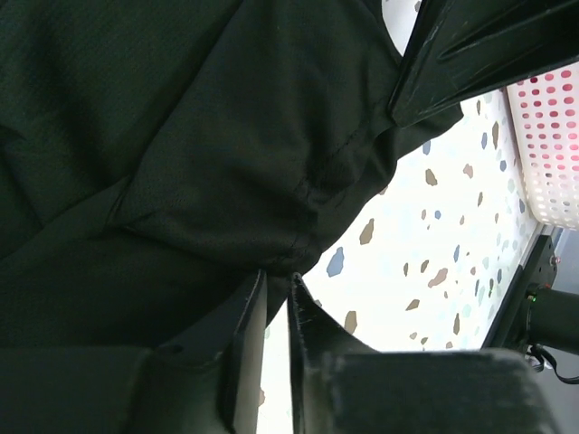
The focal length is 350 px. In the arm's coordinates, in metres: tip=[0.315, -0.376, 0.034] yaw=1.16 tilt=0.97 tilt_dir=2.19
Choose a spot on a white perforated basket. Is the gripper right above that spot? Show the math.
White perforated basket: pixel (544, 99)
Spot straight below the gripper: (257, 272)
Gap right in the picture ≈ 0.283 m
Gap up in the picture ≈ 0.123 m
Picture right, in the arm's axes = (cos(yaw), sin(yaw)) = (cos(1.16), sin(1.16)) = (0.399, 0.917)
Picture up, in the arm's axes = (-sin(yaw), cos(yaw)) = (-0.917, 0.399)
Move = gap right × picture right + gap up × picture up = 0.283 × (0.399, 0.917) + 0.123 × (-0.917, 0.399) = (0.000, 0.309) m
Target = tip + move = (0.315, -0.376) + (0.000, 0.309) = (0.315, -0.067) m
Length of the move = √(0.000² + 0.309²) = 0.309 m
Lined up (within 0.02 m)? 0.309 ≥ 0.02, so no
